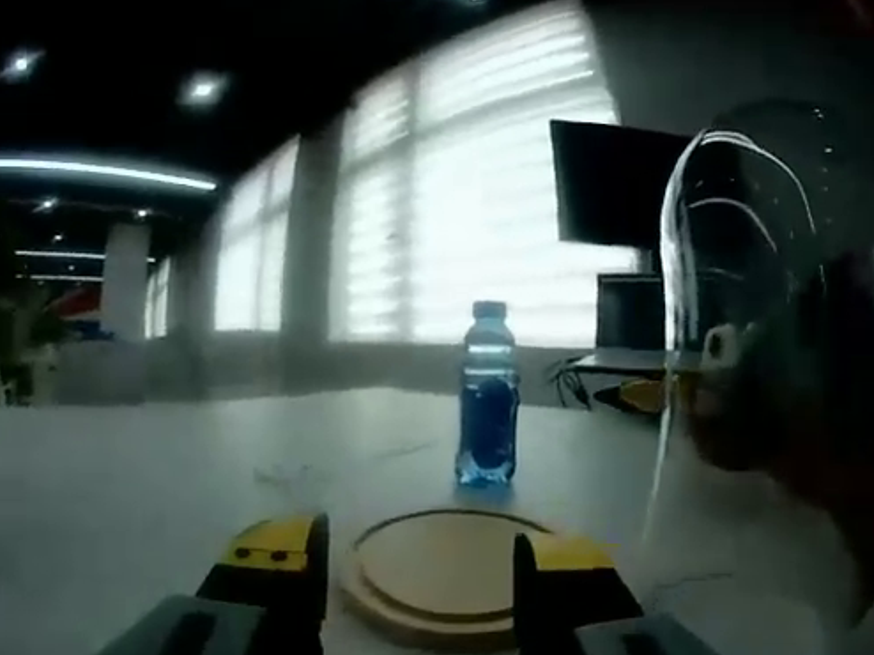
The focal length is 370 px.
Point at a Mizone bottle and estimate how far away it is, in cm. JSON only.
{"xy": [487, 399], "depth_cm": 40.0}
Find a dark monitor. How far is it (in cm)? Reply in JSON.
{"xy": [614, 179], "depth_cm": 84.7}
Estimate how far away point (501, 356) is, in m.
0.40
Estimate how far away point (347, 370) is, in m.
2.16
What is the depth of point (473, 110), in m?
1.60
